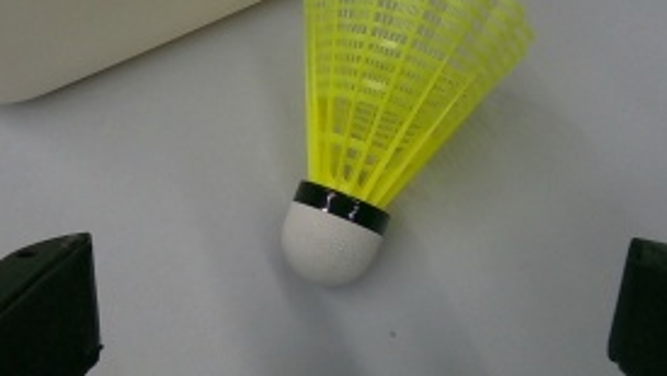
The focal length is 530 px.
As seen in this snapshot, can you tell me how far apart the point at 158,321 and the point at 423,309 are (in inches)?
3.01

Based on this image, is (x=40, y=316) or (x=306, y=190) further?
(x=306, y=190)

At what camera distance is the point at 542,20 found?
0.619ft

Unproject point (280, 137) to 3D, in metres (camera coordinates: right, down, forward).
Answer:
(-0.018, -0.017, 0.175)

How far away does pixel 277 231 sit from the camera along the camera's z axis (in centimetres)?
16.1

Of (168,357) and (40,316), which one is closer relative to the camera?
(40,316)

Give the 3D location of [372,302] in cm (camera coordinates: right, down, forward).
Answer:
(1.1, 3.3, 15.0)

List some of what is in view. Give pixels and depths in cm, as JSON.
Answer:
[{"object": "shuttlecock", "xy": [386, 103], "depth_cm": 13.1}]

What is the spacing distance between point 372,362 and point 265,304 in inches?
1.35

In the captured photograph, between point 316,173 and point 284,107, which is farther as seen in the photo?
point 284,107

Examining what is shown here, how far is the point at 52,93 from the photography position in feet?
0.618

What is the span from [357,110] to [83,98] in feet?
0.363

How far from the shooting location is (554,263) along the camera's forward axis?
152 mm

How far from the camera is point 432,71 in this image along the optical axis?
13.1 centimetres

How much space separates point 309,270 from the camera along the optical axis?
140mm

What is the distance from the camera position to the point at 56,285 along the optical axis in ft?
0.206

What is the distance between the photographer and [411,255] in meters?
0.155

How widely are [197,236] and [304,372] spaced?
0.174ft
